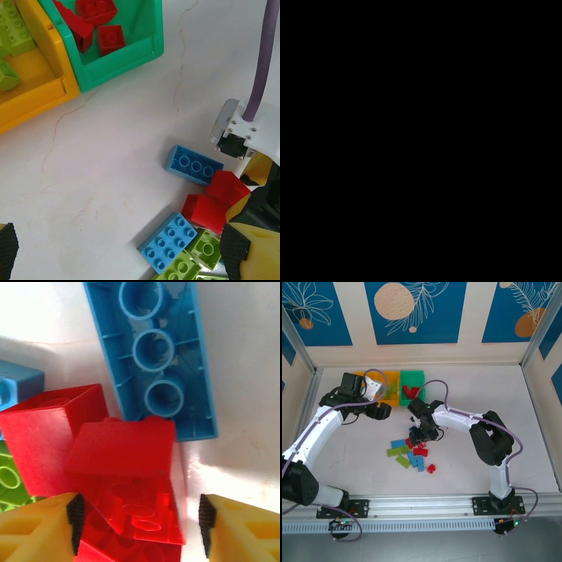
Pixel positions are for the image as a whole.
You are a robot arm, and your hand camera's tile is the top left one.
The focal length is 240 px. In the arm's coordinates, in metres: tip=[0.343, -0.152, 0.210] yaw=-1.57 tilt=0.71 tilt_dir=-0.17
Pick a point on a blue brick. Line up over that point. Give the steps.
Blue brick: at (174, 241)
Where the gripper would land: (92, 217)
Offset right in the picture ≈ 0.089 m
Offset up in the picture ≈ -0.026 m
Picture right, in the arm's axes = (cos(yaw), sin(yaw)) = (cos(-1.57), sin(-1.57)) = (0.001, -1.000)
Picture up, in the arm's axes = (-sin(yaw), cos(yaw)) = (1.000, 0.001)
Move = offset right * picture right + offset up * picture up = 0.089 * (0.001, -1.000) + (-0.026) * (1.000, 0.001) = (-0.026, -0.089) m
Target = tip + move = (0.343, -0.152) + (-0.026, -0.089) = (0.317, -0.241) m
Length of the move = sqrt((-0.026)^2 + (-0.089)^2) = 0.093 m
Lined up already (within 0.02 m)? 0.093 >= 0.02, so no
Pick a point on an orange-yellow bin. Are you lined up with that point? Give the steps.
Orange-yellow bin: at (15, 104)
Where the gripper would land: (92, 217)
Offset right in the picture ≈ -0.085 m
Offset up in the picture ≈ 0.117 m
Picture right, in the arm's axes = (cos(yaw), sin(yaw)) = (cos(-1.57), sin(-1.57)) = (0.001, -1.000)
Picture up, in the arm's axes = (-sin(yaw), cos(yaw)) = (1.000, 0.001)
Move = offset right * picture right + offset up * picture up = -0.085 * (0.001, -1.000) + 0.117 * (1.000, 0.001) = (0.117, 0.085) m
Target = tip + move = (0.343, -0.152) + (0.117, 0.085) = (0.460, -0.067) m
Length of the move = sqrt(0.117^2 + 0.085^2) = 0.145 m
Lined up (within 0.02 m)? 0.145 >= 0.02, so no
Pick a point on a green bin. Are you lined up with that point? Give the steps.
Green bin: at (119, 67)
Where the gripper would land: (92, 217)
Offset right in the picture ≈ 0.027 m
Offset up in the picture ≈ 0.173 m
Picture right, in the arm's axes = (cos(yaw), sin(yaw)) = (cos(-1.57), sin(-1.57)) = (0.001, -1.000)
Picture up, in the arm's axes = (-sin(yaw), cos(yaw)) = (1.000, 0.001)
Move = offset right * picture right + offset up * picture up = 0.027 * (0.001, -1.000) + 0.173 * (1.000, 0.001) = (0.173, -0.027) m
Target = tip + move = (0.343, -0.152) + (0.173, -0.027) = (0.516, -0.179) m
Length of the move = sqrt(0.173^2 + (-0.027)^2) = 0.175 m
Lined up (within 0.02 m)? 0.175 >= 0.02, so no
